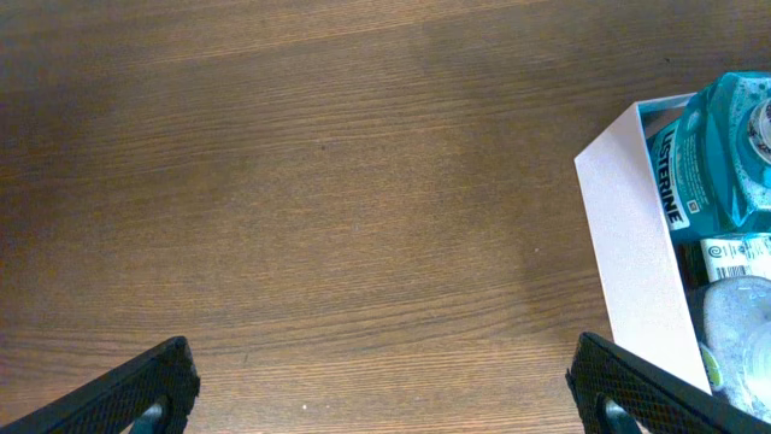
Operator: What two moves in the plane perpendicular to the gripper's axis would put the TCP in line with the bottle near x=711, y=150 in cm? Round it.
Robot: 15 cm to the right, then 2 cm up
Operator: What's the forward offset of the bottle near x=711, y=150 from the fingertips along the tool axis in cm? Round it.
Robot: 11 cm
